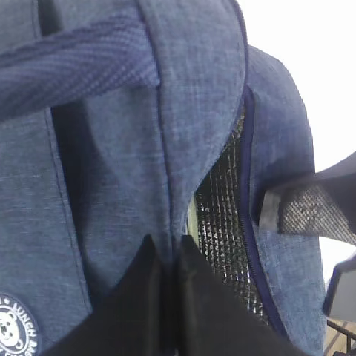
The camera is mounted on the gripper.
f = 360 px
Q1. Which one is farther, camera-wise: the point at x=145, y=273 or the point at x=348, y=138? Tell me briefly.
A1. Probably the point at x=348, y=138.

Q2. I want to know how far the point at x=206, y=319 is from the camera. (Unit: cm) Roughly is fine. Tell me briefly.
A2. Depth: 7 cm.

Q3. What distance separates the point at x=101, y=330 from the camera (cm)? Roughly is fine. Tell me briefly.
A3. 7 cm, roughly.

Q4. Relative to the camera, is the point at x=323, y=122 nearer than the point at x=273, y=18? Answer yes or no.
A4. No.

